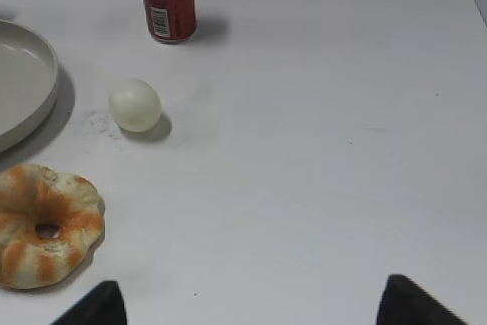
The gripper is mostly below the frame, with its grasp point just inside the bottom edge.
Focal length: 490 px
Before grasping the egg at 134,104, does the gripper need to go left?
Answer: yes
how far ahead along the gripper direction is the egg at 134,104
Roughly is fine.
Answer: 0.35 m
